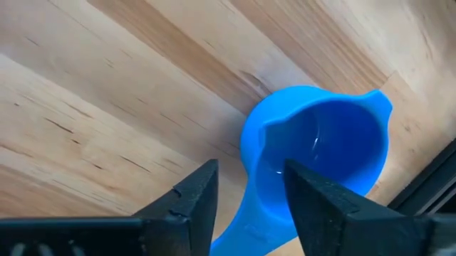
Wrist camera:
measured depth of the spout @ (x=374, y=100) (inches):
4.3
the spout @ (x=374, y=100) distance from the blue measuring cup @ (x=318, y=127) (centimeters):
5.3
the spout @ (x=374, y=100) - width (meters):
0.010
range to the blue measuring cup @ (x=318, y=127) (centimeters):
15.9
